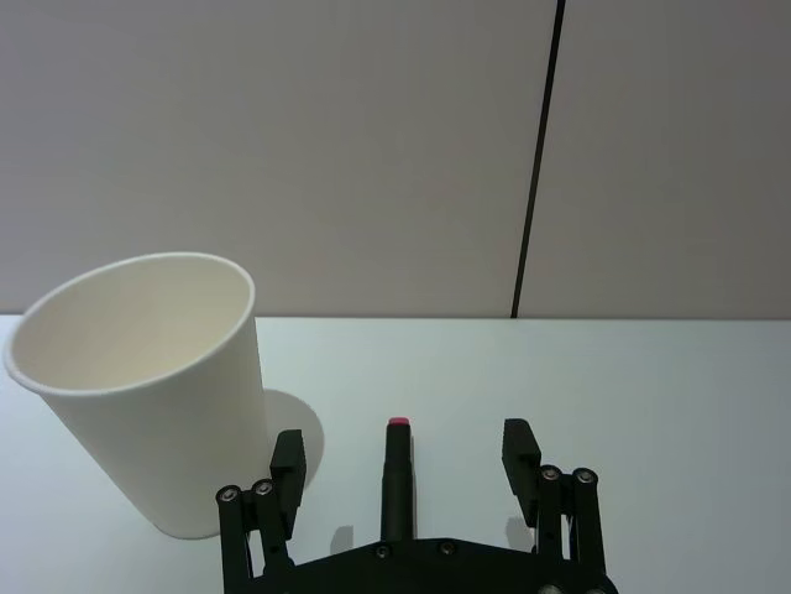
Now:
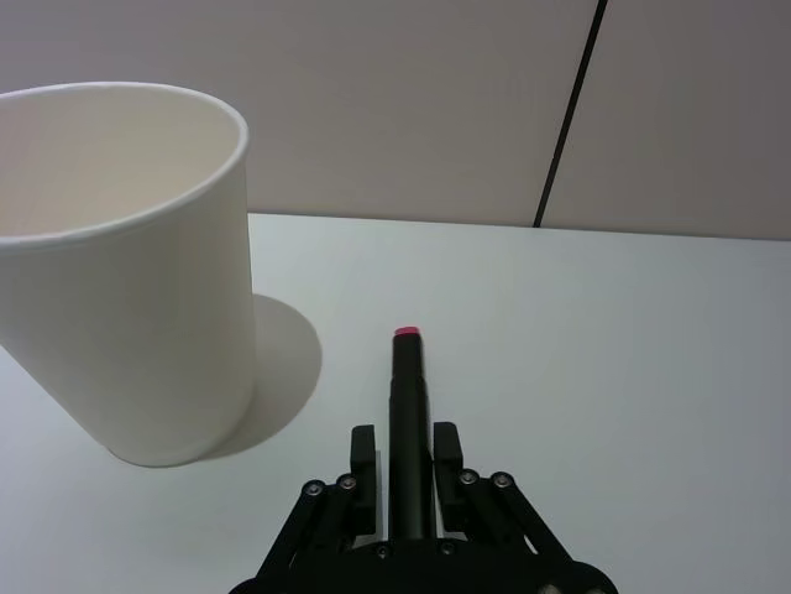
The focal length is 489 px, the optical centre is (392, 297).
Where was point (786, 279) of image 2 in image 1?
[735, 356]
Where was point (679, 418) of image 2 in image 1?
[625, 490]
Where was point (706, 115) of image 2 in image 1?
[643, 224]
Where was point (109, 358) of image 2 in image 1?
[157, 459]
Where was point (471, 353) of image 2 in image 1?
[449, 434]
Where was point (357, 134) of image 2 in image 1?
[353, 250]
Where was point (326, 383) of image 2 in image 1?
[327, 464]
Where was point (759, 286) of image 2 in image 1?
[709, 364]
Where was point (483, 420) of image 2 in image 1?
[456, 494]
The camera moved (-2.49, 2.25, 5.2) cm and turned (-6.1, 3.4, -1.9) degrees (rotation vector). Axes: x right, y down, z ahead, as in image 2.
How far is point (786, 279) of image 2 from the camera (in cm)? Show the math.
In image 1: (735, 356)
Lens distortion: small
Without the rotation = (735, 356) rotated by (6.1, -3.4, 1.9) degrees = (690, 313)
Shift in x = 690 - 786 = -96 px
Pixels from centre = 690 - 392 = 298 px
Depth = (focal length · move right - pixels from centre · move ahead) / shift = (489 · (-2.49) - 298 · 5.2) / (-96) = (-1217.61 - 1549.6) / (-96) = -2767.21 / (-96) = 28.8 cm
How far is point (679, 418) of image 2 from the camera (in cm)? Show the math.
In image 1: (625, 490)
Lens distortion: small
Without the rotation = (625, 490) rotated by (6.1, -3.4, 1.9) degrees = (578, 435)
Shift in x = 578 - 679 = -101 px
Pixels from centre = 578 - 392 = 186 px
Depth = (focal length · move right - pixels from centre · move ahead) / shift = (489 · (-2.49) - 186 · 5.2) / (-101) = (-1217.61 - 967.2) / (-101) = -2184.81 / (-101) = 21.6 cm
